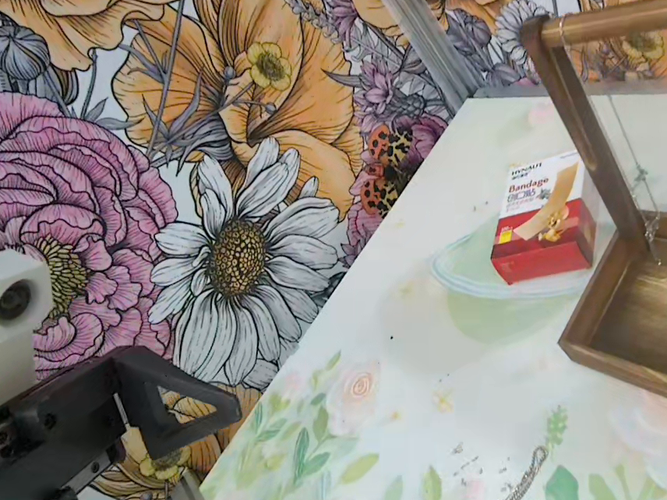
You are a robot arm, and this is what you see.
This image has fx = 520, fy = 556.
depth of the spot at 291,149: 0.826 meters
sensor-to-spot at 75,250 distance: 0.736 meters
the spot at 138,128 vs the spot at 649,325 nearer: the spot at 649,325
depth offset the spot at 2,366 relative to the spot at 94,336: -0.449 meters
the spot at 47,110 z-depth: 0.699 meters
